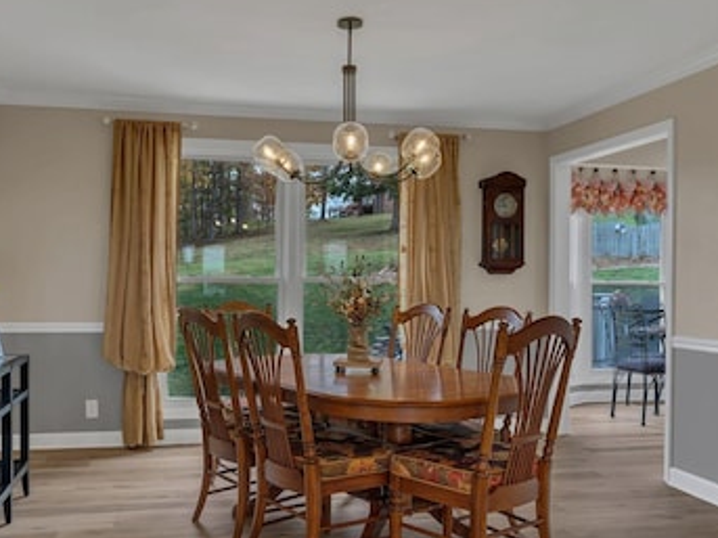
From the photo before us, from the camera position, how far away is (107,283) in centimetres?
497

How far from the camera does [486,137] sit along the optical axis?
567 cm

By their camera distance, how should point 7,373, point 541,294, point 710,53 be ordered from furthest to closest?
point 541,294
point 710,53
point 7,373

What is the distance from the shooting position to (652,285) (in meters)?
7.17

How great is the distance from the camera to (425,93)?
4.84m

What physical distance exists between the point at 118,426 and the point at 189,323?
204 centimetres

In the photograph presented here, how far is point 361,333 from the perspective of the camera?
3421 millimetres

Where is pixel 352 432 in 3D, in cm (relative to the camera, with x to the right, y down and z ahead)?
(-3, 74, 335)

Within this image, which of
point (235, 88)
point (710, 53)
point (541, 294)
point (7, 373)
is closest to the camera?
point (7, 373)

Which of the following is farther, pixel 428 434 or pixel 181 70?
pixel 181 70

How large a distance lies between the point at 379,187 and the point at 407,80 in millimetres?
1235

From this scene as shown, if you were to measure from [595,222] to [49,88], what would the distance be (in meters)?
4.88

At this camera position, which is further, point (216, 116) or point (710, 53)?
point (216, 116)

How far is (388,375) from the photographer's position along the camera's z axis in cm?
332

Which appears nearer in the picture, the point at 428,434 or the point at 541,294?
the point at 428,434

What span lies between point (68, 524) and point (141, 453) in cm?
139

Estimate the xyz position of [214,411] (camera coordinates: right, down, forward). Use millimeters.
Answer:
(-677, 667, 3438)

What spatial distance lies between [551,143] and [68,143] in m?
3.52

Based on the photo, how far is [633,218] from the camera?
7.11 metres

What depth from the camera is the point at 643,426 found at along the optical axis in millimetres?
5954

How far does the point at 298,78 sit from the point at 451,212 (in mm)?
1639

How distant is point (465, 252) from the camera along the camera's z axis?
561 cm

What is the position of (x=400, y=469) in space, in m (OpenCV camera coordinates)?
(0.16, 0.78, 2.86)
